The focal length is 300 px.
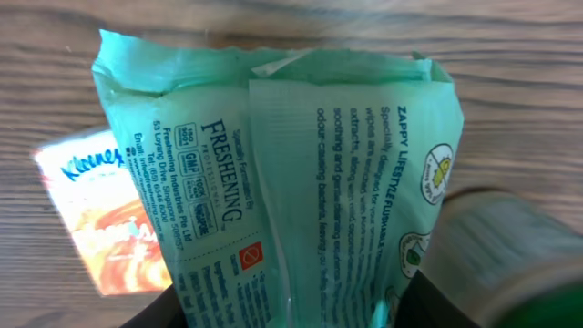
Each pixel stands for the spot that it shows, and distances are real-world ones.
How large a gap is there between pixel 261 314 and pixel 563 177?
0.500ft

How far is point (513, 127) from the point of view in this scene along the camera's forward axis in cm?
12.8

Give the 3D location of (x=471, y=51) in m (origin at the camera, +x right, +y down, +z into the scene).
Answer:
(0.072, -0.046, 0.118)

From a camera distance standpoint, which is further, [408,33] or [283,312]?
[408,33]

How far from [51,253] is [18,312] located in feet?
0.172

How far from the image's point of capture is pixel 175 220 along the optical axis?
60 mm

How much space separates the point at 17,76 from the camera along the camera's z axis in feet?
0.408

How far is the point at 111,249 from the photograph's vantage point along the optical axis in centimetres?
12.2

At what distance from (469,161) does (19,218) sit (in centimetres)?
22.3

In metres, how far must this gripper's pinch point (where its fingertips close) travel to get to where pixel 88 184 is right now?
0.083

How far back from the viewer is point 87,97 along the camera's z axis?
0.417ft

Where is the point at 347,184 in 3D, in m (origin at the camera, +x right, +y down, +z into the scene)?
(0.012, 0.004, 0.063)

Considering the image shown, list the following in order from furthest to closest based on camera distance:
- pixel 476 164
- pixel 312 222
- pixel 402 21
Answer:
pixel 476 164 > pixel 402 21 > pixel 312 222

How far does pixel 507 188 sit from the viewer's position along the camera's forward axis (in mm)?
139

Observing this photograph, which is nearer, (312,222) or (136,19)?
(312,222)

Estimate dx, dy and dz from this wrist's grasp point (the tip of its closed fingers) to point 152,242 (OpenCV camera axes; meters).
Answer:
(-0.056, -0.002, 0.025)

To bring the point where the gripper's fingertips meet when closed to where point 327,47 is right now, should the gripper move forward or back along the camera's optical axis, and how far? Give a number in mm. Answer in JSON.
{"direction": "forward", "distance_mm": 23}

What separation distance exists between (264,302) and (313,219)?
0.076 feet

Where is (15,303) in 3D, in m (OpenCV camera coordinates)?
(-0.160, 0.081, 0.170)

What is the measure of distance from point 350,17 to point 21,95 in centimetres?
14.3

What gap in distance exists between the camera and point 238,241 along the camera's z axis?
0.064 meters

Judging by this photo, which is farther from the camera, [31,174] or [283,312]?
[31,174]

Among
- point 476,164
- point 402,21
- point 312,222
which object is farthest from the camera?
point 476,164

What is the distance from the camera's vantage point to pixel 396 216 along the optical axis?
6.5 cm

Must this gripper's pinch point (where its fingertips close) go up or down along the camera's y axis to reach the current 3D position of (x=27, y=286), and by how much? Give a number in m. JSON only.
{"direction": "down", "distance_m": 0.035}

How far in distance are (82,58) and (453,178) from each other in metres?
0.171

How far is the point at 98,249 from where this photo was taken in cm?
12.2
